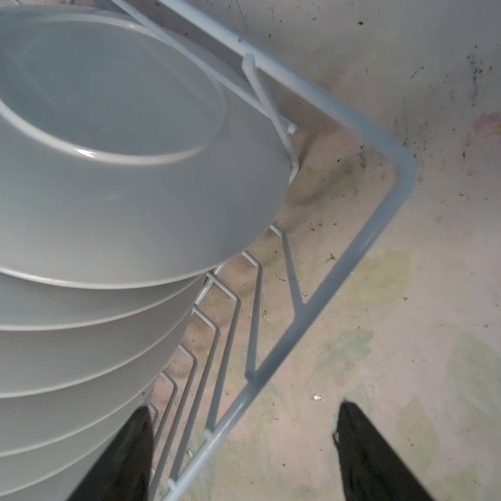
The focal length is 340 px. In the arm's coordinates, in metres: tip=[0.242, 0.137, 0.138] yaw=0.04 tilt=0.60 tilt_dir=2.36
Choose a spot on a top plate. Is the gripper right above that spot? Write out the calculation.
Top plate: pixel (51, 143)
Spot straight below the gripper: (325, 308)
Offset right in the picture ≈ -0.072 m
Offset up in the picture ≈ 0.078 m
Picture right, in the arm's axes = (cos(yaw), sin(yaw)) = (cos(0.04), sin(0.04)) = (0.999, 0.040)
Picture up, in the arm's axes = (-sin(yaw), cos(yaw)) = (-0.040, 0.999)
Move = offset right × picture right + offset up × picture up = -0.072 × (0.999, 0.040) + 0.078 × (-0.040, 0.999) = (-0.075, 0.075) m
New position = tip + move = (0.242, 0.137) + (-0.075, 0.075) = (0.167, 0.212) m
Distance to move = √((-0.075)² + 0.075²) = 0.106 m
Lined up (within 0.02 m)? 0.106 ≥ 0.02, so no
